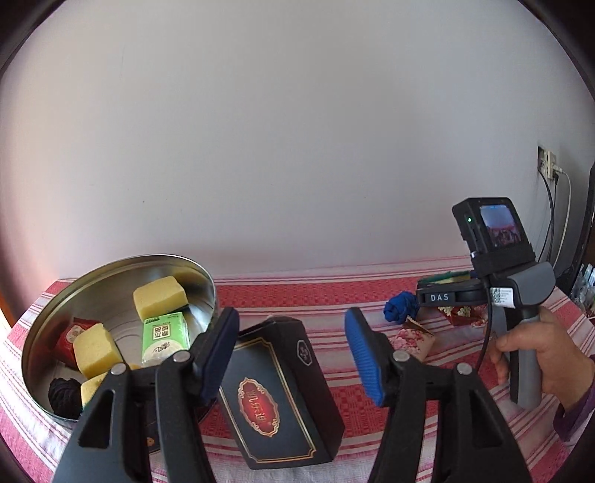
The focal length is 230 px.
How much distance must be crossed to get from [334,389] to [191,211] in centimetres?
31.7

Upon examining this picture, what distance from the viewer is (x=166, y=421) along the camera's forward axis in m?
0.044

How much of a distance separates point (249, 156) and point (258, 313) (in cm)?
21.5

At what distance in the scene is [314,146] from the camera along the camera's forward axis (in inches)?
11.96

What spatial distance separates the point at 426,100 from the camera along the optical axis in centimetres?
26.7

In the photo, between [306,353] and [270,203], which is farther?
[270,203]

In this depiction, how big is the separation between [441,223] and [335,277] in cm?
24.1

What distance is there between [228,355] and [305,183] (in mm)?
280

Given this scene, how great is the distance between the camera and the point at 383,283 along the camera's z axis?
31.5cm

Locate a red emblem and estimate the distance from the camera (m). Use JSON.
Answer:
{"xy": [259, 407], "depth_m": 0.097}

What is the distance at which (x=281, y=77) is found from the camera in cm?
25.5

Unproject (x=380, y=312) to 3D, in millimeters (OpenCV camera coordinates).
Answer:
(106, 74, 256)

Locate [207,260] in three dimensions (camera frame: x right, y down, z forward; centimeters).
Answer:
(-14.5, 1.5, 37.3)

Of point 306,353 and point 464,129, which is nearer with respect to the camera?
point 306,353

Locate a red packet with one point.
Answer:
[72, 334]

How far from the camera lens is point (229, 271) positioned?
382 millimetres

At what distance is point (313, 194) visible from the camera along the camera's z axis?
335mm

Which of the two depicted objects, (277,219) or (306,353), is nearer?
(306,353)

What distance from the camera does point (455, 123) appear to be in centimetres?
28.2

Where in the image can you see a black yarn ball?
[65,398]

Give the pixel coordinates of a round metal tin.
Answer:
[203, 276]

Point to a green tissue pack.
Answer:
[166, 336]
